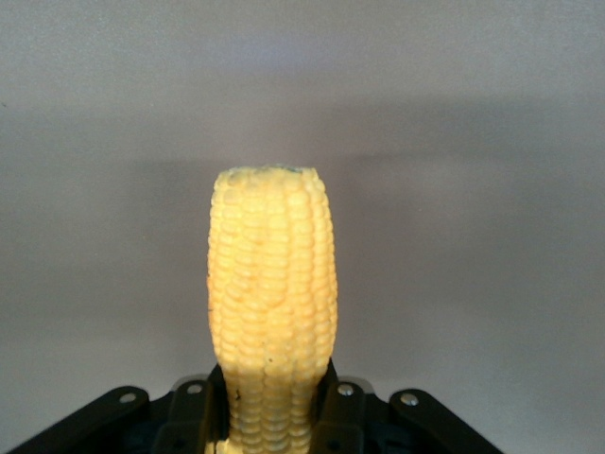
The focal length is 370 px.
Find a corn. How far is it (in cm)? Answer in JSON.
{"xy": [271, 270], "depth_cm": 11.1}
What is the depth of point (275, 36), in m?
0.178
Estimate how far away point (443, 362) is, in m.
0.259
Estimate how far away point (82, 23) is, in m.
0.173
